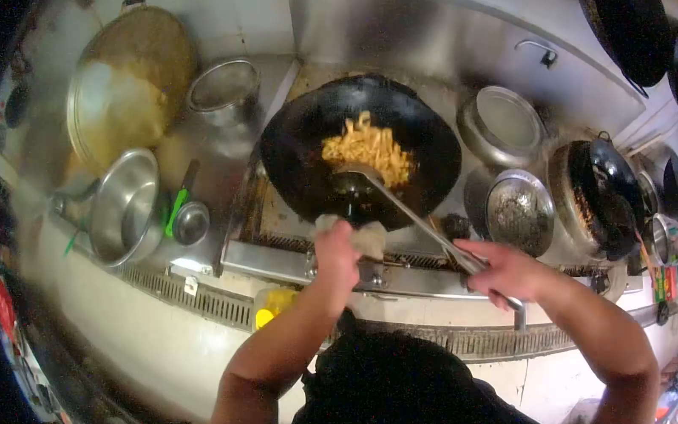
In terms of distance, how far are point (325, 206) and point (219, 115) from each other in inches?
20.03

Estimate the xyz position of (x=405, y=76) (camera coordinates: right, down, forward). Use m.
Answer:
(0.264, -0.579, 0.981)

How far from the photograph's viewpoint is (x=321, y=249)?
16.34 inches

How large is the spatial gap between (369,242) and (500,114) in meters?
0.735

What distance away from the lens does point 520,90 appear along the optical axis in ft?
2.483

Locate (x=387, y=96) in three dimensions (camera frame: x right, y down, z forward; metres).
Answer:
(0.137, -0.346, 0.719)

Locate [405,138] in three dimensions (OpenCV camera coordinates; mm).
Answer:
(183, -206, 696)

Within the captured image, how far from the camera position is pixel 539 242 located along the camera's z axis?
656 millimetres

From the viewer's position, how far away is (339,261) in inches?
15.26

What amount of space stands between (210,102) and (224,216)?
41.4cm

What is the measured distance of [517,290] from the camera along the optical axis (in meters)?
0.272

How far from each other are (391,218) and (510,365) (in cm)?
135.7

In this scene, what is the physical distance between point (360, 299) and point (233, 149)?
1.004m

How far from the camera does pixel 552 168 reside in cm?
75.5

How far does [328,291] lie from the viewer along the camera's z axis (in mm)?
367

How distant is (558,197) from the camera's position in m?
0.720

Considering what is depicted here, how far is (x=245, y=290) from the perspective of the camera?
135.6 centimetres
